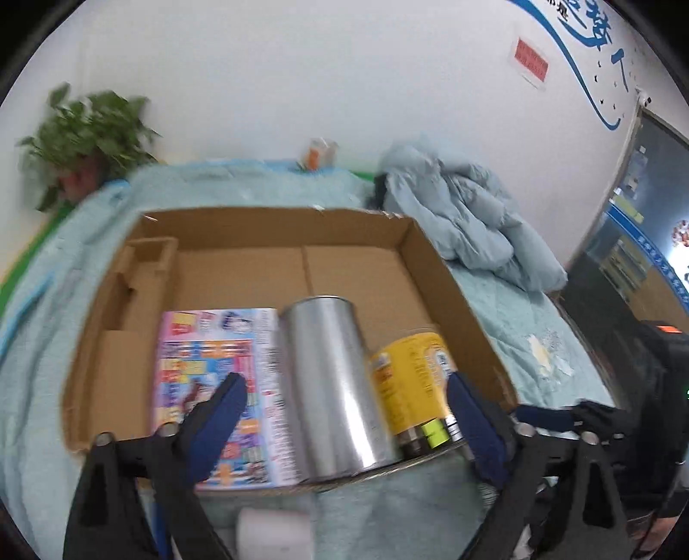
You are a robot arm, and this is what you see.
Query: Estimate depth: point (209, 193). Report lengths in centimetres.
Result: around 59.2 centimetres
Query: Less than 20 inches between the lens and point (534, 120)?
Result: no
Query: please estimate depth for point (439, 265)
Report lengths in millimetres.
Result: around 380 millimetres
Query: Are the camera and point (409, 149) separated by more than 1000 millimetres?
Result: no
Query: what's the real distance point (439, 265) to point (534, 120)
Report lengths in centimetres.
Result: around 121.2 centimetres
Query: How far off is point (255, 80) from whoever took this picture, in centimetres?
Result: around 55.7 centimetres
